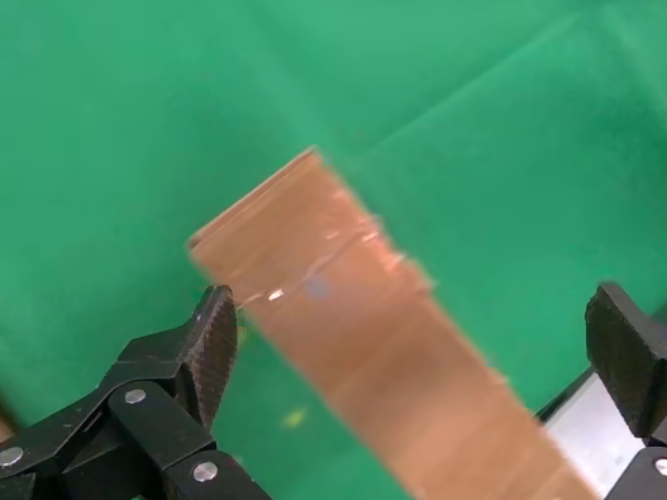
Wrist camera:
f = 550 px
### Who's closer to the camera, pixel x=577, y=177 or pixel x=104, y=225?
pixel x=104, y=225

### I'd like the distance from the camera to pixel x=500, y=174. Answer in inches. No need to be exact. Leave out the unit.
18

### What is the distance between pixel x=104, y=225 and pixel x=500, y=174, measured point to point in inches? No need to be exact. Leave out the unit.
12

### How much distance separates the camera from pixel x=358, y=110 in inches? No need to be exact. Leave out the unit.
17

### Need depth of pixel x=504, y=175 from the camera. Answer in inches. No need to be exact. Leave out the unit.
18

